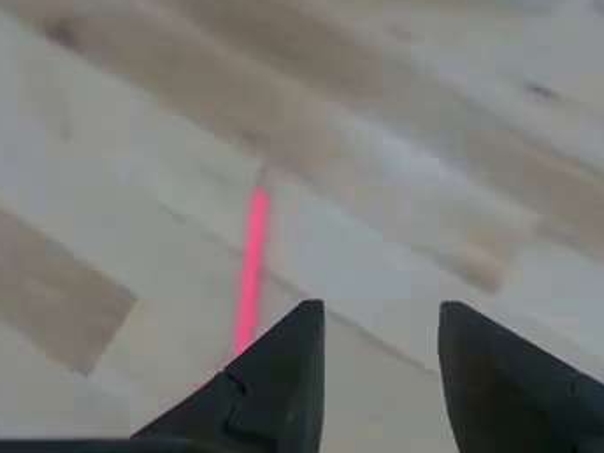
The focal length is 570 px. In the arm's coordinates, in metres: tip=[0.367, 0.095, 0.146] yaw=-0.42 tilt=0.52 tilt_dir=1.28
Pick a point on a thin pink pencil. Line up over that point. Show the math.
Thin pink pencil: at (258, 201)
Going straight down, the gripper lands at: (372, 317)
Error right in the image ~ -0.056 m
Error up in the image ~ 0.057 m
Image right, in the arm's axes = (cos(yaw), sin(yaw)) = (cos(-0.42), sin(-0.42)) = (0.913, -0.408)
Image up, in the arm's axes = (-sin(yaw), cos(yaw)) = (0.408, 0.913)
Move = error right * image right + error up * image up = -0.056 * (0.913, -0.408) + 0.057 * (0.408, 0.913) = (-0.028, 0.075) m
Goal = tip + move = (0.367, 0.095) + (-0.028, 0.075) = (0.339, 0.170) m
Length of the move = sqrt((-0.028)**2 + 0.075**2) = 0.080 m
Lined up to begin with (within 0.02 m)? 0.080 >= 0.02, so no
